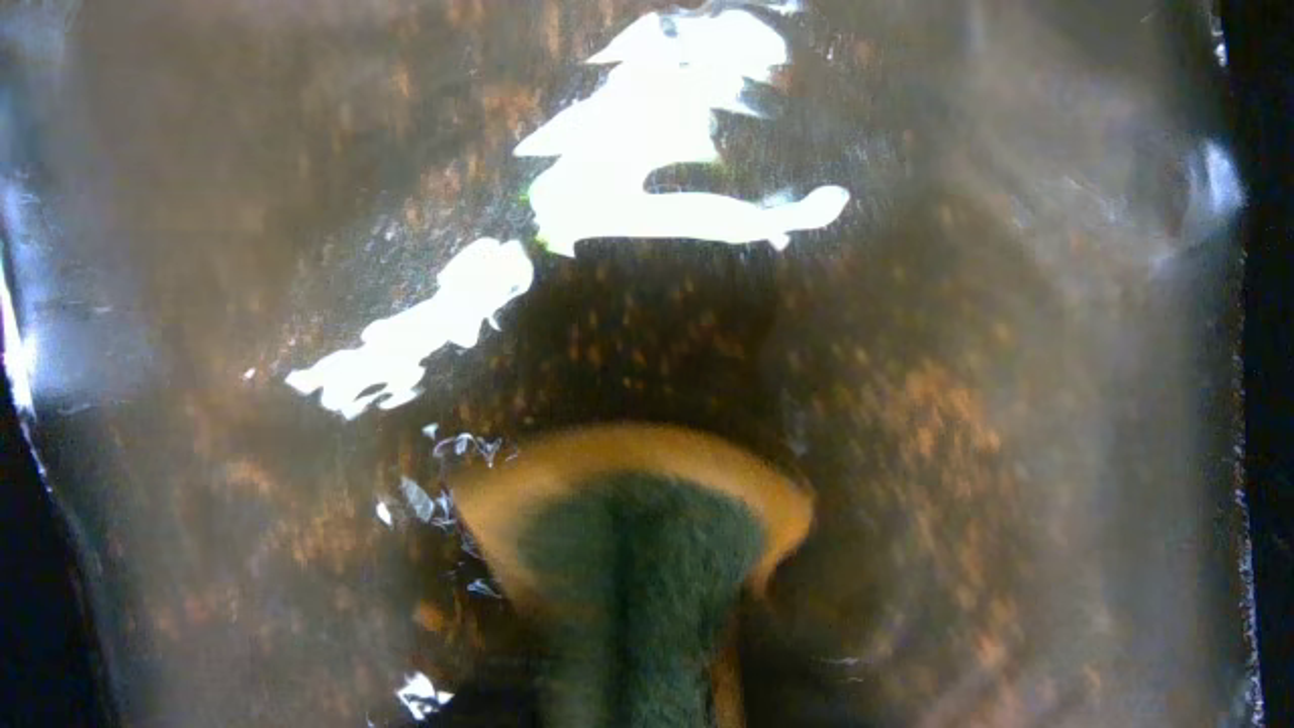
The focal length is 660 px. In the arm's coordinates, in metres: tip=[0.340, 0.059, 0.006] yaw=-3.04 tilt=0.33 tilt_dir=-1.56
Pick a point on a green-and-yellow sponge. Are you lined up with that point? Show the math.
Green-and-yellow sponge: at (637, 557)
Spot straight below the gripper: (639, 602)
Gap right in the image ≈ -0.001 m
Gap up in the image ≈ 0.014 m
Image right, in the arm's axes = (cos(yaw), sin(yaw)) = (cos(-3.04), sin(-3.04)) = (-0.995, -0.101)
Image up, in the arm's axes = (-sin(yaw), cos(yaw)) = (0.101, -0.995)
Move = gap right × image right + gap up × image up = -0.001 × (-0.995, -0.101) + 0.014 × (0.101, -0.995) = (0.002, -0.014) m
Goal = tip + move = (0.340, 0.059) + (0.002, -0.014) = (0.342, 0.045) m
Distance to move = √(0.002² + (-0.014)²) = 0.014 m
Lined up (within 0.02 m)? 0.014 < 0.02, so yes
